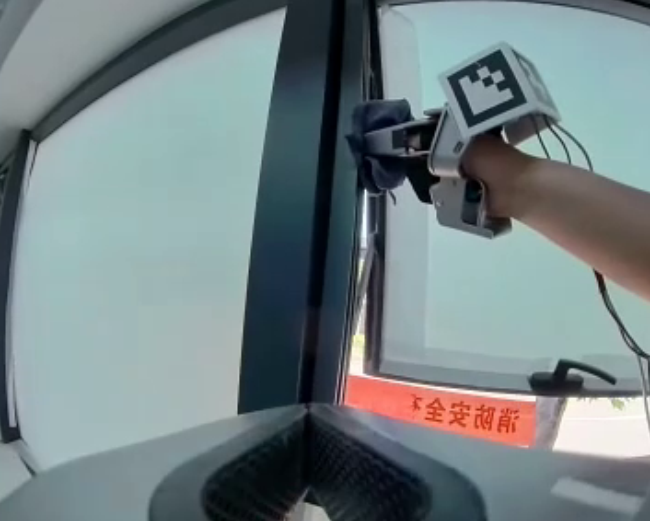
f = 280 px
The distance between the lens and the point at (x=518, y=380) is 48.0 centimeters.
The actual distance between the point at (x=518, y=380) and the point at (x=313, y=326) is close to 48.4 centimeters.
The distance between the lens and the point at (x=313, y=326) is 28.8 centimeters.
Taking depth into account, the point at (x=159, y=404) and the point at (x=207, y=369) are 23.3 centimeters apart.
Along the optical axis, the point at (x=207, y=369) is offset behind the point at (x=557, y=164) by 38.5 centimeters.
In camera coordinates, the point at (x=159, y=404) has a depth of 62.3 centimeters.
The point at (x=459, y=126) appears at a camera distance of 20.8 centimeters.
